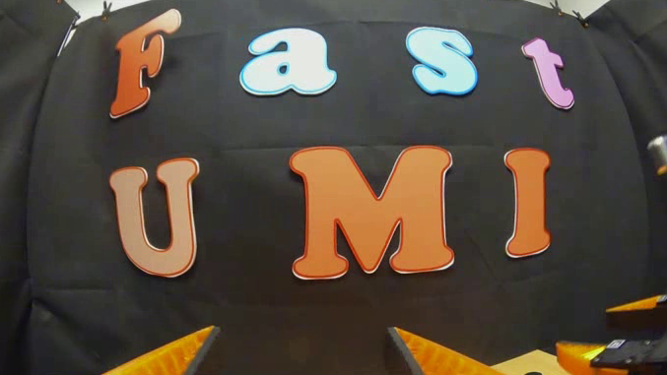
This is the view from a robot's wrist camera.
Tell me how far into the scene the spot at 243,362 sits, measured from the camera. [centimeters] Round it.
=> 44 centimeters
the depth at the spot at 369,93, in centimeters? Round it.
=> 51 centimeters
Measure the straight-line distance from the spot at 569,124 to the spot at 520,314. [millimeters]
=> 455 millimeters
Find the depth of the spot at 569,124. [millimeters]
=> 520 millimeters
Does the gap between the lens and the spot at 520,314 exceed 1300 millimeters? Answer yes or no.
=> No
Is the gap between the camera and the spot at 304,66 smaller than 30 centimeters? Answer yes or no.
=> No
